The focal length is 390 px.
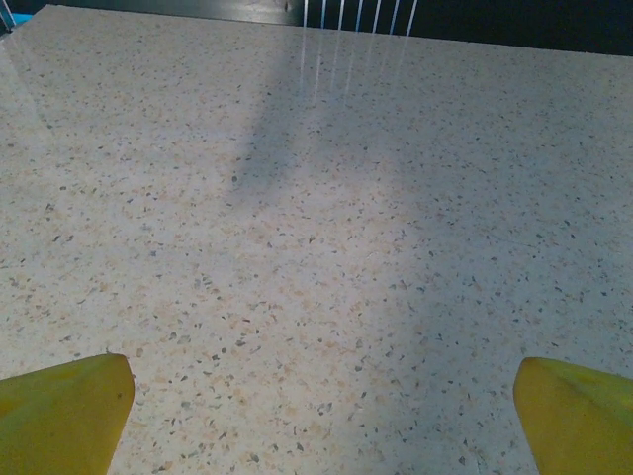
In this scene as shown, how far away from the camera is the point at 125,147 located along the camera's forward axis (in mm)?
253

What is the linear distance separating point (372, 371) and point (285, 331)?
43mm

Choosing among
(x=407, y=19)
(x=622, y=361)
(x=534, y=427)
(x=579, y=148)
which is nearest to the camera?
(x=534, y=427)

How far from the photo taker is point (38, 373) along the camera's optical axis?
8.0cm

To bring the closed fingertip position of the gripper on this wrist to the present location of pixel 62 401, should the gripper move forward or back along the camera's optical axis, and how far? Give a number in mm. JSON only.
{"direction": "back", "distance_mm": 22}

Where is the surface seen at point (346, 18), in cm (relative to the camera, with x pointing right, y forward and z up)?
(3.2, 40.2, 23.0)

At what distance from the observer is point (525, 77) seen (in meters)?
0.370

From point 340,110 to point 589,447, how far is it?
0.899ft

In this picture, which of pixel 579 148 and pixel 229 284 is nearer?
pixel 229 284

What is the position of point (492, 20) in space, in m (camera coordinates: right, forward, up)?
(0.186, 0.403, 0.229)

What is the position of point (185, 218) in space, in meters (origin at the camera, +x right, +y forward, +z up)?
(-0.074, 0.217, 0.011)

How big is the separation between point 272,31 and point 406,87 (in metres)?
0.158

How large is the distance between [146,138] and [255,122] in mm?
76

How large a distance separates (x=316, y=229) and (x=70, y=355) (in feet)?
0.433

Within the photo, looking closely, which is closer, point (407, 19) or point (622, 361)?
point (622, 361)

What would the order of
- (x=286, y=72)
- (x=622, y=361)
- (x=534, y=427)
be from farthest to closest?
1. (x=286, y=72)
2. (x=622, y=361)
3. (x=534, y=427)

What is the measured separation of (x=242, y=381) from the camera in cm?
16.2

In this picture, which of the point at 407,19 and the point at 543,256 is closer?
the point at 543,256

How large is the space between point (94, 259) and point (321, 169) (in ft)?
0.468

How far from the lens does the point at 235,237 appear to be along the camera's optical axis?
8.31 inches

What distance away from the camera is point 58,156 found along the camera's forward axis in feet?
0.793

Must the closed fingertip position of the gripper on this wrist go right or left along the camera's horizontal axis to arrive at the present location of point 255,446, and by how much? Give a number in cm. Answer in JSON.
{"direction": "left", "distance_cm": 2.4}

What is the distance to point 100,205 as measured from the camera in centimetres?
21.8

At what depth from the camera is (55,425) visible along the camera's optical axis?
69 millimetres

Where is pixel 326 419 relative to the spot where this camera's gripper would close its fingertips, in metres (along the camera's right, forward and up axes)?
(0.003, 0.061, -0.039)

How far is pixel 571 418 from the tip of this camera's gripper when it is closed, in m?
0.052

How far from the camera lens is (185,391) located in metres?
0.157
